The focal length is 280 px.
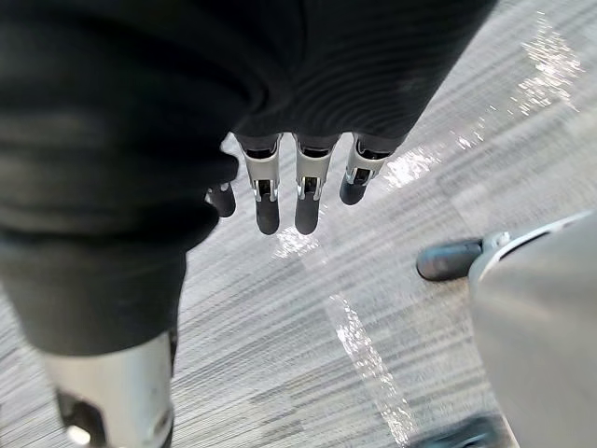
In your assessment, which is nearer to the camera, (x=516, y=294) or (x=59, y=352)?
(x=59, y=352)

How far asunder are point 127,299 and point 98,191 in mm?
19

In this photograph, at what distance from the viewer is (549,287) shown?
0.448 feet

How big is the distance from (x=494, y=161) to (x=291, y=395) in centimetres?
57.6

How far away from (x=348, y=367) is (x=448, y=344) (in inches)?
7.08

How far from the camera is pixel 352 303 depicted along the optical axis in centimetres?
53.8

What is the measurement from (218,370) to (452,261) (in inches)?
21.04

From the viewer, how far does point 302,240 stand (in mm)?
578

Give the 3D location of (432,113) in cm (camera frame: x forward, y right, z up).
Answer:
(51.2, 25.9, 21.9)

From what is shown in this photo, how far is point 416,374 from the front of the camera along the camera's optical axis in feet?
1.620

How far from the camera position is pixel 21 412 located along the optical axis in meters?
0.843

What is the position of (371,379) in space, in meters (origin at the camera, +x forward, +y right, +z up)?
(0.519, 0.151, -0.268)

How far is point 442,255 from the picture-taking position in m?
0.476

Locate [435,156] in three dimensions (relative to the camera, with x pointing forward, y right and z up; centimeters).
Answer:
(50.6, 26.1, 13.9)

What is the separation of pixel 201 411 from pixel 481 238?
0.687 metres

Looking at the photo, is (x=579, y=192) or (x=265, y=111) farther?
(x=579, y=192)

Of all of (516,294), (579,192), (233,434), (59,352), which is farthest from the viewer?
(233,434)

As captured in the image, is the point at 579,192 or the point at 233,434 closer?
the point at 579,192

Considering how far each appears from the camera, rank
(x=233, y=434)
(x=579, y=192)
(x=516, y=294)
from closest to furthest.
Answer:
(x=516, y=294) → (x=579, y=192) → (x=233, y=434)

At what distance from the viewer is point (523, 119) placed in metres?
0.470

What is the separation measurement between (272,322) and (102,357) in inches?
22.48

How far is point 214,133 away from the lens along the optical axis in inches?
1.89

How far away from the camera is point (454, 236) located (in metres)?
0.487
